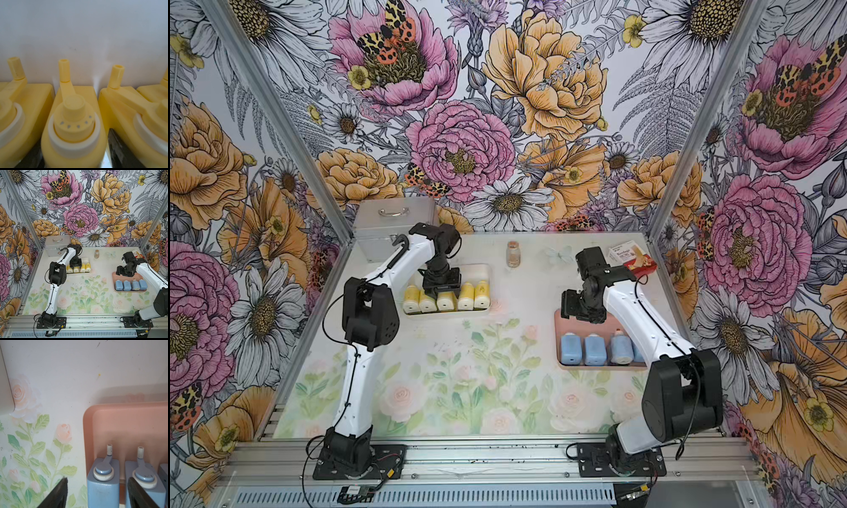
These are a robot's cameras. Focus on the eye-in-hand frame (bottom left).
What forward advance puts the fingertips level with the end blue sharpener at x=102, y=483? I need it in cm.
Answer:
3.2 cm more.
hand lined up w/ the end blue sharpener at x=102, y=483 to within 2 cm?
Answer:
No
